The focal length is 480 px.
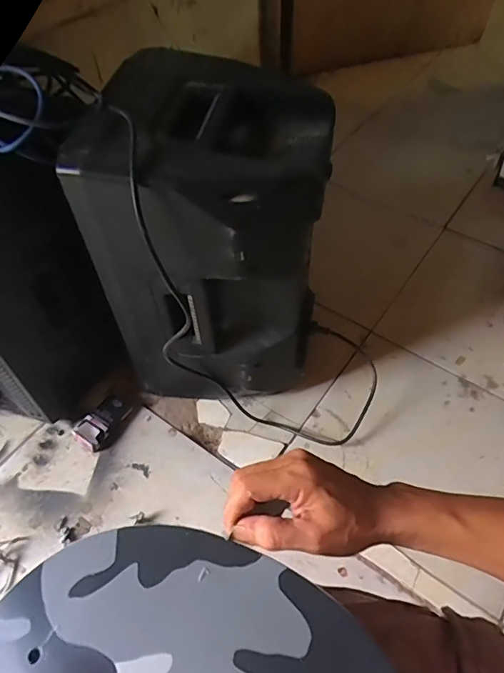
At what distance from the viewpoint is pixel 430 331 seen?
3.519 ft

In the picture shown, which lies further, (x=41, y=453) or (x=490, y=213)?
(x=490, y=213)

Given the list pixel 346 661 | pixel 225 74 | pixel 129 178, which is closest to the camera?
pixel 346 661

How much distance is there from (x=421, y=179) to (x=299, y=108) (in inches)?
29.46

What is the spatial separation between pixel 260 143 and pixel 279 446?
0.500 metres

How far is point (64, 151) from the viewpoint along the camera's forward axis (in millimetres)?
540

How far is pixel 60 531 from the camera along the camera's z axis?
772 mm

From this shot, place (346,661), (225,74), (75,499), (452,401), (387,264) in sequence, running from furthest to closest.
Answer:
(387,264) → (452,401) → (75,499) → (225,74) → (346,661)

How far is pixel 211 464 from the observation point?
2.735 feet

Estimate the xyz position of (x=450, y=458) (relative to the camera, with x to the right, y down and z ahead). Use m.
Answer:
(0.346, 0.212, 0.832)

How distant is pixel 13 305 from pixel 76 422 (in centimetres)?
28.2

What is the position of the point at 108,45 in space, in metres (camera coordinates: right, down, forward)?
(-0.332, -0.671, 1.100)

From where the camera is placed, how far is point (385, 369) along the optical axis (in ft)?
3.154

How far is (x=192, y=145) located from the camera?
1.833 feet

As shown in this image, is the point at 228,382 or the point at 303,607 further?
the point at 228,382

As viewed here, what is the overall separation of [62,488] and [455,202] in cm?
115.8

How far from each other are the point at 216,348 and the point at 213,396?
145 mm

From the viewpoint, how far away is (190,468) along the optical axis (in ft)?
2.725

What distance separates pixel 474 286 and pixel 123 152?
2.746 feet

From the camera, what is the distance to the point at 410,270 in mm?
1112

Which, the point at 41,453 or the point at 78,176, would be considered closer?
the point at 78,176

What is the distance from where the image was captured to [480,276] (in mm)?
1076

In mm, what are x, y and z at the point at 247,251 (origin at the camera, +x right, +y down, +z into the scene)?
(-6, -103, 579)
